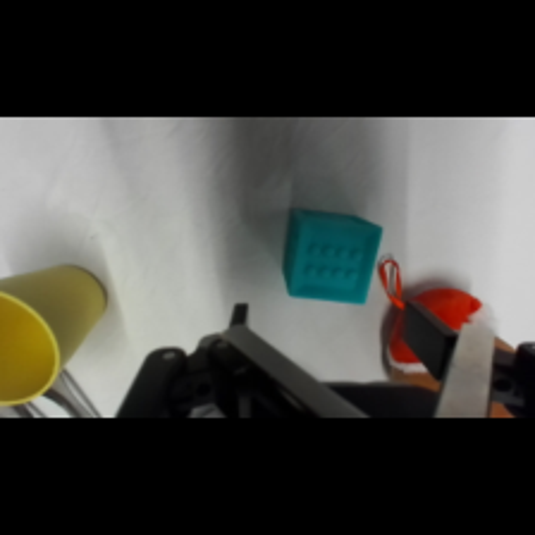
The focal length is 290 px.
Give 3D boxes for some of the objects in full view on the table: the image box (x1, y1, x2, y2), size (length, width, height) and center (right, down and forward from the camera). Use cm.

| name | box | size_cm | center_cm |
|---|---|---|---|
| teal cube | [284, 210, 382, 303] | [5.9, 5.8, 5.0] | [4.3, -1.1, 21.6] |

